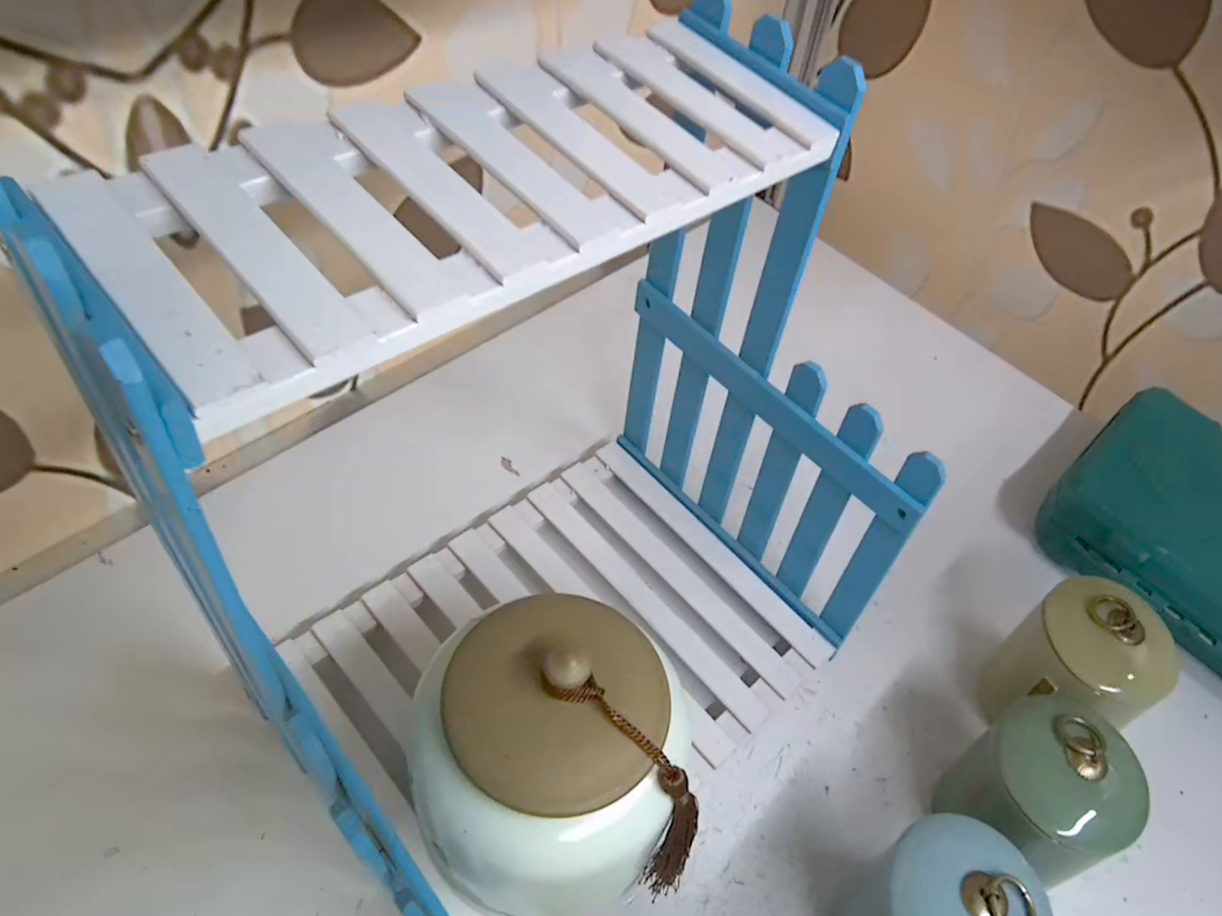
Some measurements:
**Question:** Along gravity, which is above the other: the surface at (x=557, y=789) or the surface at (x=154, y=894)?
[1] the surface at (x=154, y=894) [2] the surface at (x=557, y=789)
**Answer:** 2

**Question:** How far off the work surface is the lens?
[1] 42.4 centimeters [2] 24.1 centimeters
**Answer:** 1

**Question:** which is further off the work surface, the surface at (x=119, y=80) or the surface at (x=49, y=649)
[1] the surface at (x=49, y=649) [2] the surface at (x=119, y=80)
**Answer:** 2

